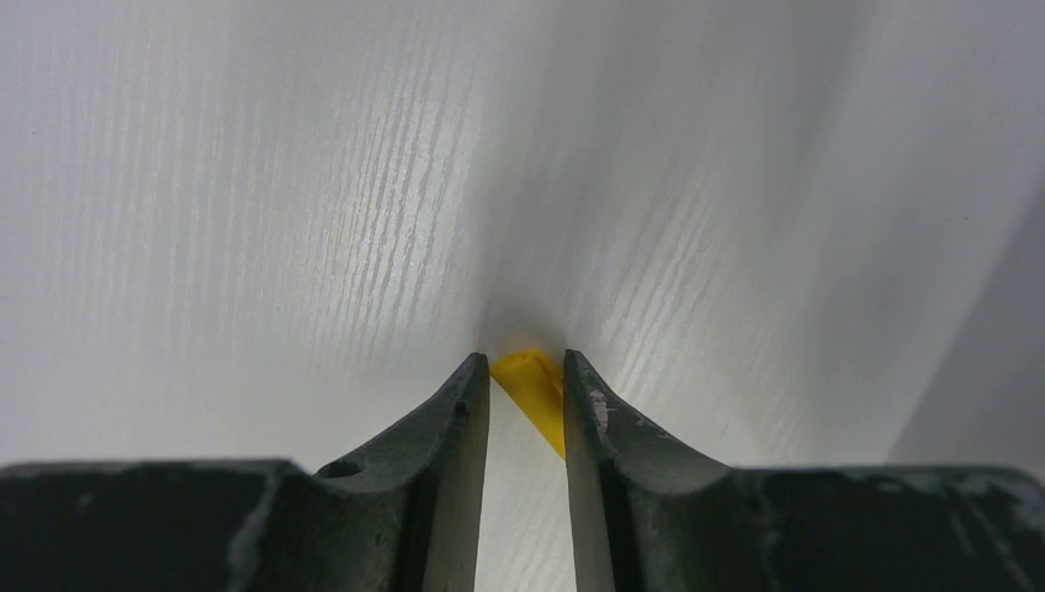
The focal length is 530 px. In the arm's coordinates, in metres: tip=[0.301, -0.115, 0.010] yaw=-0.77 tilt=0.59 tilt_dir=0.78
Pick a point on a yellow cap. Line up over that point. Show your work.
Yellow cap: at (528, 375)
Spot straight below the gripper: (524, 364)
Gap right in the image ≈ 0.001 m
Gap up in the image ≈ -0.003 m
Image right, in the arm's axes = (cos(yaw), sin(yaw)) = (cos(-0.77), sin(-0.77)) = (0.718, -0.696)
Image up, in the arm's axes = (-sin(yaw), cos(yaw)) = (0.696, 0.718)
Move = gap right × image right + gap up × image up = 0.001 × (0.718, -0.696) + (-0.003) × (0.696, 0.718) = (-0.001, -0.003) m
New position = tip + move = (0.301, -0.115) + (-0.001, -0.003) = (0.300, -0.118) m
Distance to move = √((-0.001)² + (-0.003)²) = 0.003 m
Lined up before moving (within 0.02 m)? 0.003 < 0.02, so yes
